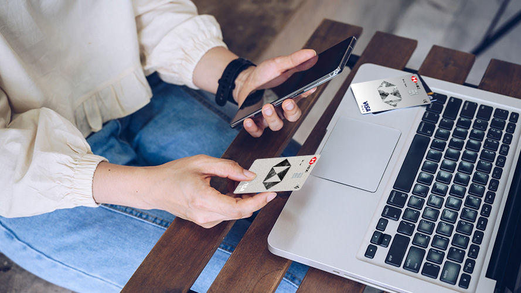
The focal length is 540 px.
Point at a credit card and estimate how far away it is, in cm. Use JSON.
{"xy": [278, 174], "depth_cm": 51.7}
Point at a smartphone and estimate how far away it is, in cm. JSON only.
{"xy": [296, 81], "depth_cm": 59.0}
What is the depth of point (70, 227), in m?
0.625
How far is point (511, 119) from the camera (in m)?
0.549
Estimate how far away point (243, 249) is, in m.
0.510
